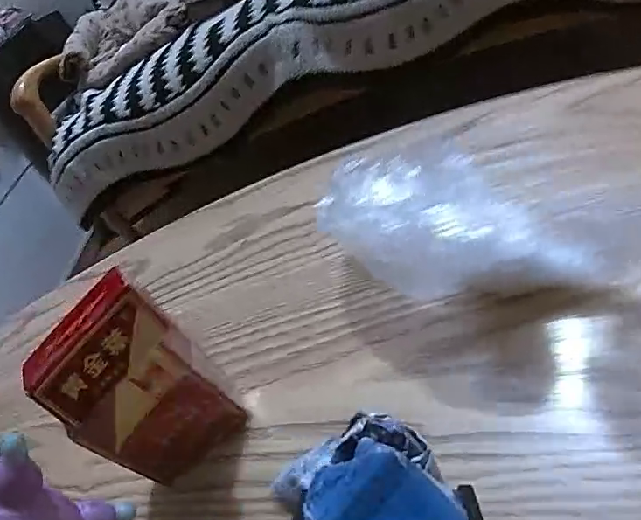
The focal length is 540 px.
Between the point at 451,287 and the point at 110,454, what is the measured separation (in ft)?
0.504

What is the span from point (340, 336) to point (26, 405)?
11.04 inches

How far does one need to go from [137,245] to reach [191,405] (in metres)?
0.256

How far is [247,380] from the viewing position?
9.65 inches

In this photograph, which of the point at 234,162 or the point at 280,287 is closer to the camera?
the point at 280,287

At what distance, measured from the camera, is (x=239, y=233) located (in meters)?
0.350

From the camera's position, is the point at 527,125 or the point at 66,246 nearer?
the point at 527,125

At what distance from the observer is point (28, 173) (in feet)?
4.856

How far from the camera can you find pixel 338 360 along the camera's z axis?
225mm

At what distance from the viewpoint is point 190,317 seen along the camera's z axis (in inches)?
12.22

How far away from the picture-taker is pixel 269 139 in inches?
38.00

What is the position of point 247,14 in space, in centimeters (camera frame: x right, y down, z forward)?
(-13.7, -44.2, 87.9)

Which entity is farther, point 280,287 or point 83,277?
point 83,277

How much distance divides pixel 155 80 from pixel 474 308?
35.43 inches

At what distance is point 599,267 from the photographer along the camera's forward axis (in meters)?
0.191

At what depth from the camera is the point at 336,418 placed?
0.204 metres

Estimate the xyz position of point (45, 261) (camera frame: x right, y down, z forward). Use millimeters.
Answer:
(-817, -32, 1451)

